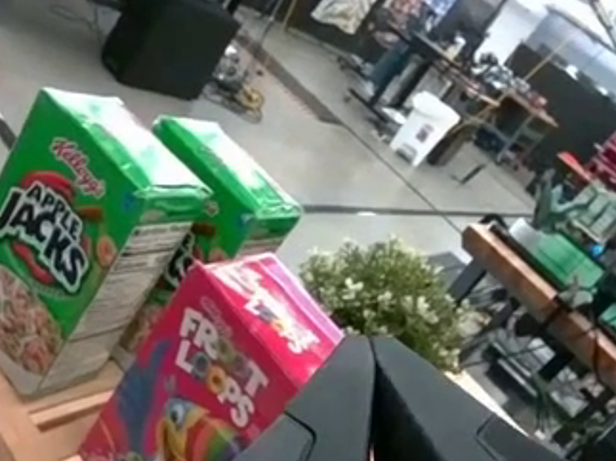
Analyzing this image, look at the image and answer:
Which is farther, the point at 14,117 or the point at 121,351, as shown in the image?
the point at 14,117

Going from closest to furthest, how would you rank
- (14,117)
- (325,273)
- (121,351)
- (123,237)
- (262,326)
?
(262,326) → (123,237) → (121,351) → (325,273) → (14,117)

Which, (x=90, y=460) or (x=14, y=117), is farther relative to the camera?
(x=14, y=117)

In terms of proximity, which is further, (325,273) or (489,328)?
(489,328)

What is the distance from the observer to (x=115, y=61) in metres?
3.571

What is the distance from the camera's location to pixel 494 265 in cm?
181.3

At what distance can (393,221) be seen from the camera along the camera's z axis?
4167mm

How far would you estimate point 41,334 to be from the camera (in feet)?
0.885

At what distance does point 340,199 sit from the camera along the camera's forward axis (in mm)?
3931

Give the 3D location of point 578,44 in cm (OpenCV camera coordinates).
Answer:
(214.4, -146.8, 490.2)

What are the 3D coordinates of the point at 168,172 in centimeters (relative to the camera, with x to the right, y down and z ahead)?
(-5.7, -2.4, 25.7)

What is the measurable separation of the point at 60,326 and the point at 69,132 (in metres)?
0.082

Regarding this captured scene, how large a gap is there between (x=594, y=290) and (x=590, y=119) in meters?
3.604

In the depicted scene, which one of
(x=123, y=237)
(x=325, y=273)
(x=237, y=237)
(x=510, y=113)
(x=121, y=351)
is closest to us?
(x=123, y=237)

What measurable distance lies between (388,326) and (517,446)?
0.459 m

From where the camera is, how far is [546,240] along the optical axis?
2029 mm

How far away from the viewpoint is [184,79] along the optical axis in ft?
12.193

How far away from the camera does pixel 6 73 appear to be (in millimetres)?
2900

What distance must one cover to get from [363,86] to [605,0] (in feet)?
7.151

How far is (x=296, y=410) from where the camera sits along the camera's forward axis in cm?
7.4

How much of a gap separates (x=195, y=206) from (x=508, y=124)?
5454mm

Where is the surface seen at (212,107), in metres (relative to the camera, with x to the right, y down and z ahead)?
(-0.607, -0.780, 3.996)

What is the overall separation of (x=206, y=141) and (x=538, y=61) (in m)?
5.331
